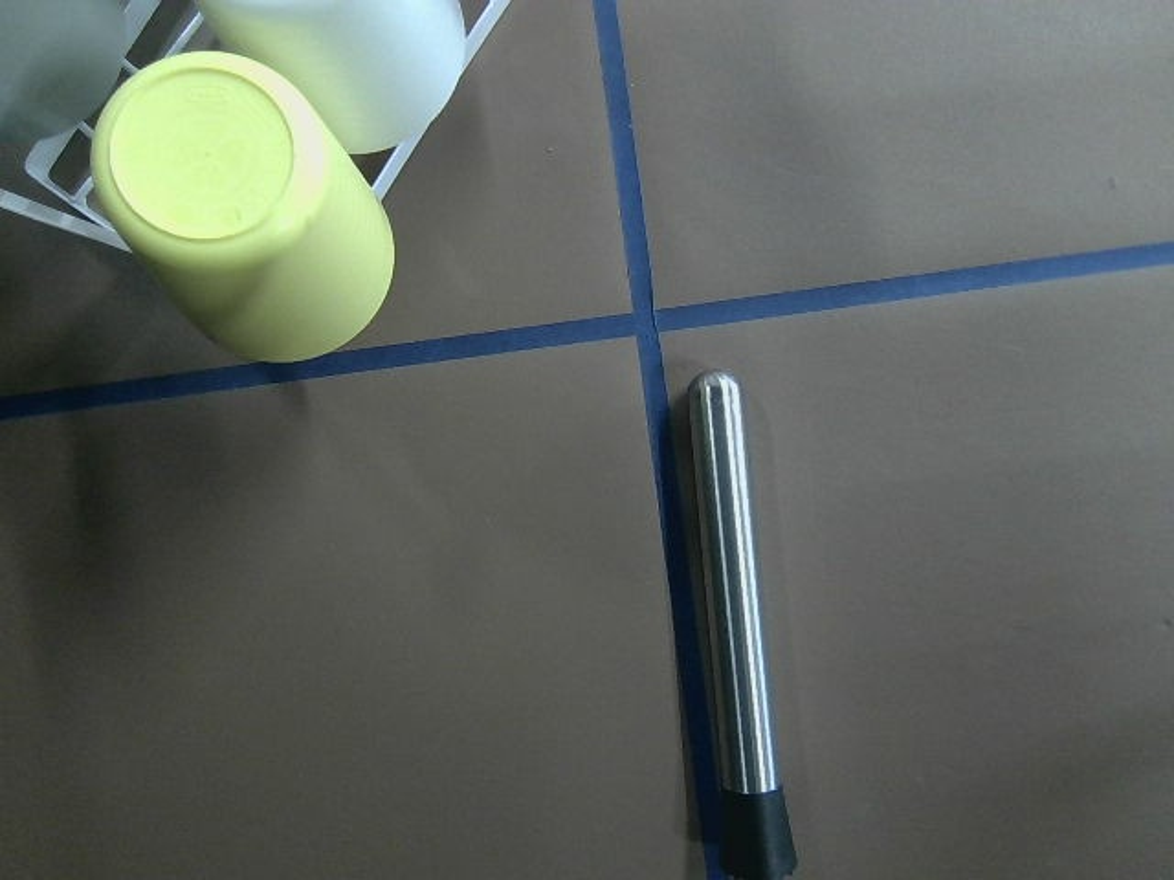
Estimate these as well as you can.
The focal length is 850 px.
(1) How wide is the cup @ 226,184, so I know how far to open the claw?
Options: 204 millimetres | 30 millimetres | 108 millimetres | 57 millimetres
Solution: 57 millimetres
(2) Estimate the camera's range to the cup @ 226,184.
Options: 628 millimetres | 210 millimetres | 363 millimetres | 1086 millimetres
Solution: 210 millimetres
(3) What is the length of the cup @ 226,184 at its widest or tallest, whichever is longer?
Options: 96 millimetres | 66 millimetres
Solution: 96 millimetres
